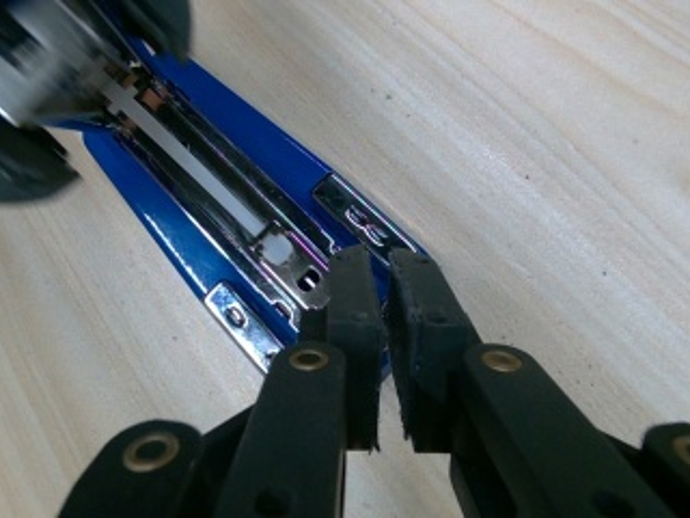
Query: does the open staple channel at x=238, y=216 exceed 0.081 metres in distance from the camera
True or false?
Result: true
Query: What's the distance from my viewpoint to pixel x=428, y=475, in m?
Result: ~0.125 metres
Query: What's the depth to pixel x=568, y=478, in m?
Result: ~0.047 metres
